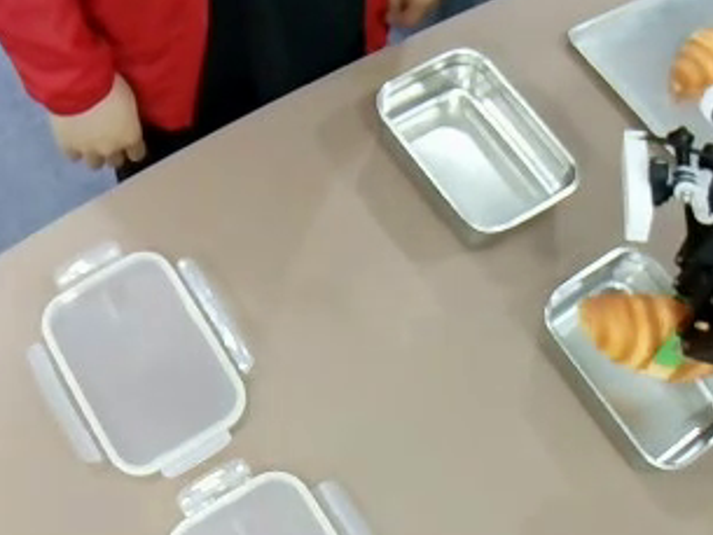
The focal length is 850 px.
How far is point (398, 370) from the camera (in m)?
0.733
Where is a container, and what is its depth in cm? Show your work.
Location: (485, 155)
Edge pixels: (422, 66), (531, 218)
Apparent size = √((531 − 422)² + (218 − 66)²) = 187 px
Real size ≈ 18.1 cm
Distance = focal length × real size / apparent size = 850 × 18.1 / 187 = 82.3 cm
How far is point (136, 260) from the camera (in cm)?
73.0
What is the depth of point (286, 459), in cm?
70.1
